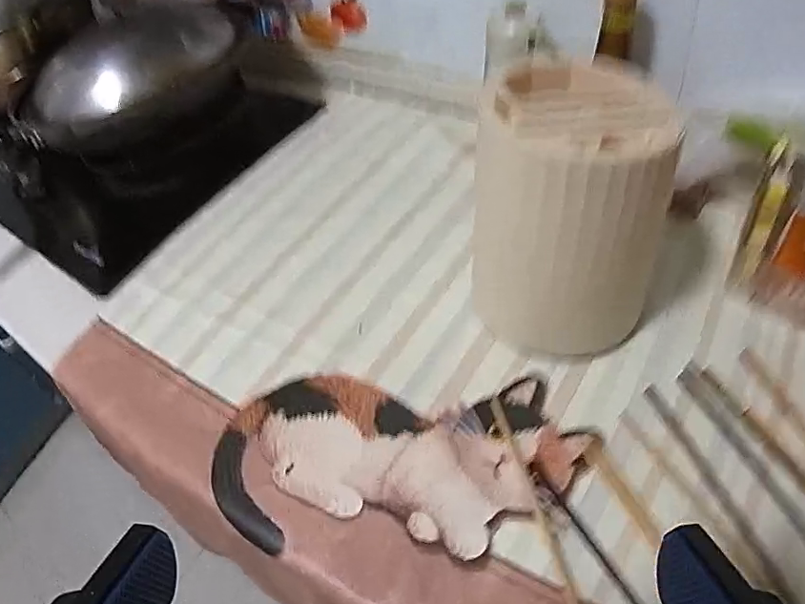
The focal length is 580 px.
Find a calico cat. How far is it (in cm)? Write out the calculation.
Pixel: (338, 440)
Edge pixels: (212, 465), (574, 469)
Size in the image = √((574 - 212)² + (469 - 465)²) = 362 px
Real size ≈ 28.3 cm
Distance = focal length × real size / size in the image = 580 × 28.3 / 362 = 45.3 cm
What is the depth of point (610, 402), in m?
0.453
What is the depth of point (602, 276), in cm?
39.5
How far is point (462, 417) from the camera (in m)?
0.455
